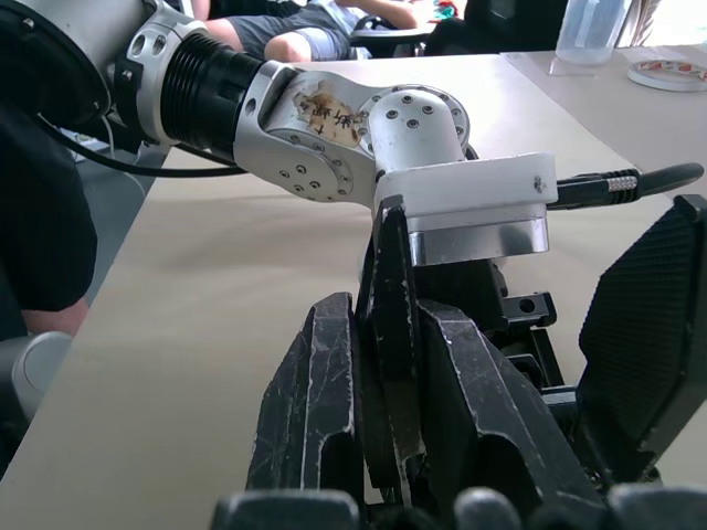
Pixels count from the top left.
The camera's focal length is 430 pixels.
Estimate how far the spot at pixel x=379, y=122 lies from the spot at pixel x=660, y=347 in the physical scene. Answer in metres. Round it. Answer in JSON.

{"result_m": 0.16}

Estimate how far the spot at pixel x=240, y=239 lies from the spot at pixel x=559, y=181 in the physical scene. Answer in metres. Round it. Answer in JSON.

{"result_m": 0.21}

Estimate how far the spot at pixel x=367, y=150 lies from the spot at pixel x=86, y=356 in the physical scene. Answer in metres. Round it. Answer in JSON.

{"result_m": 0.17}

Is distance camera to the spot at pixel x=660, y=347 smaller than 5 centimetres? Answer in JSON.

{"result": false}

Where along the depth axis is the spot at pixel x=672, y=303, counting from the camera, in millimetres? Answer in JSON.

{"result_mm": 80}

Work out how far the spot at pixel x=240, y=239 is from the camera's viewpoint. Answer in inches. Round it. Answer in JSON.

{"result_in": 11}

